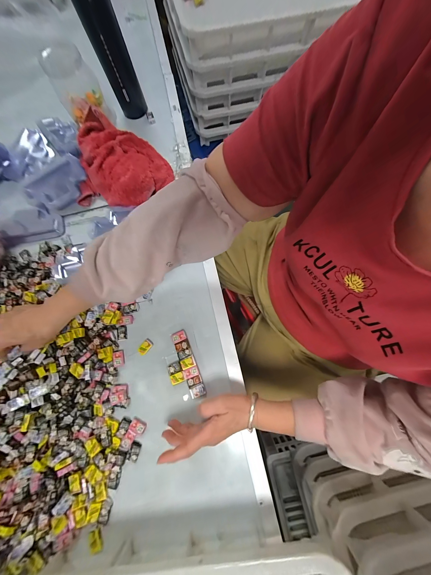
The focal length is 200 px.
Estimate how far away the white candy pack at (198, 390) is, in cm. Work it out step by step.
Edges: (190, 394), (205, 389)
Actual size ≈ 2.8 cm
Size in the image = √((205 − 190)² + (394 − 389)²) = 16 px
Depth = focal length × actual size / size in the image = 200 × 2.8 / 16 = 35.0 cm
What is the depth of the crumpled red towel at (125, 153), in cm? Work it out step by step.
Edges: (89, 105), (89, 205)
Actual size ≈ 22.3 cm
Size in the image = 205 − 105 = 100 px
Depth = focal length × actual size / size in the image = 200 × 22.3 / 100 = 44.6 cm
